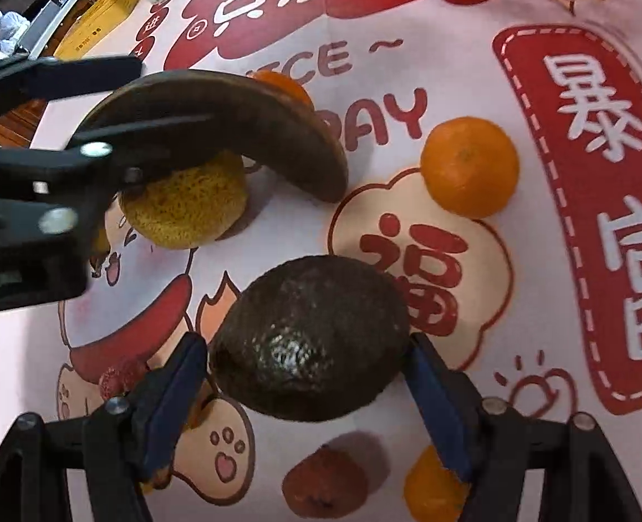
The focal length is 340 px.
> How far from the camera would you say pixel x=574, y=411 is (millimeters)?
95 mm.
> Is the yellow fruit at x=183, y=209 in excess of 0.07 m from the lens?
Yes.
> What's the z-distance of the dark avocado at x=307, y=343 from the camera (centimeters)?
8.8 cm.
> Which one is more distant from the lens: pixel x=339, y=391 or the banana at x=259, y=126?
The banana at x=259, y=126.
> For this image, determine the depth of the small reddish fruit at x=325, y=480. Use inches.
4.0 in.
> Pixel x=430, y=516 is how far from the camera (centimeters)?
8.2 cm.
